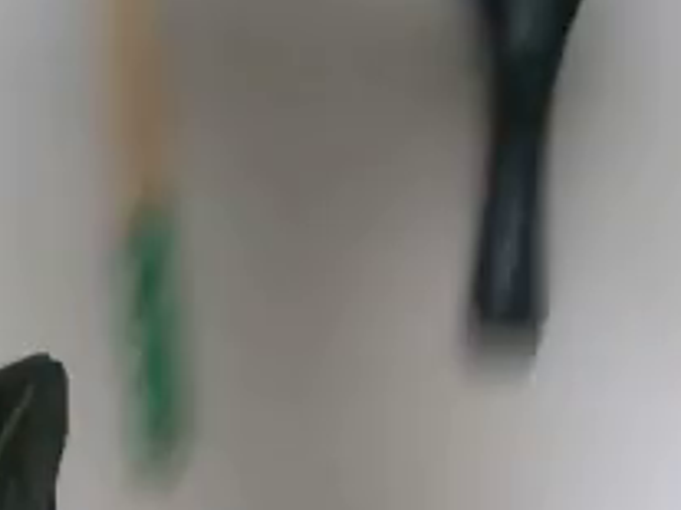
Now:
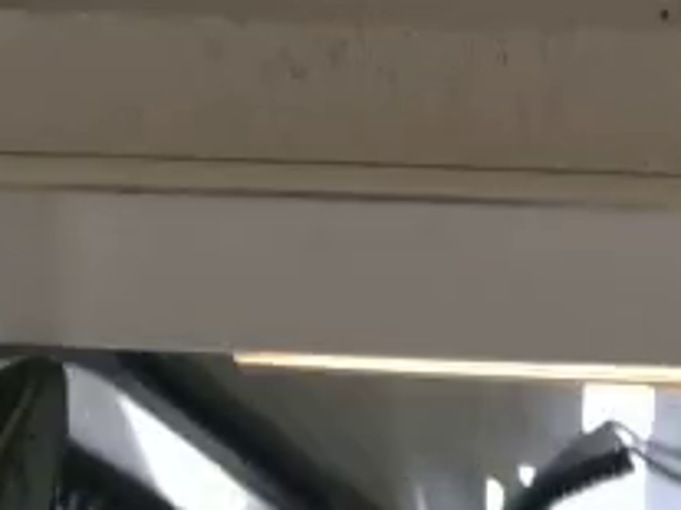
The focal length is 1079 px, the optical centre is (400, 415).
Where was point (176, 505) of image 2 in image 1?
out of view
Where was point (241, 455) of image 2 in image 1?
out of view
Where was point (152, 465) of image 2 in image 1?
out of view
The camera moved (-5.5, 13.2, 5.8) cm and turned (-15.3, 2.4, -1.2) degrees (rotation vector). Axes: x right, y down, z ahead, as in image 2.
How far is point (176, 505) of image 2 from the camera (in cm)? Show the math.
In image 1: out of view, so can't triangulate
Depth by eye ≈ 41.2 cm
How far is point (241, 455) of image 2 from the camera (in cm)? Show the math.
In image 1: out of view, so can't triangulate
Depth by eye ≈ 41.9 cm
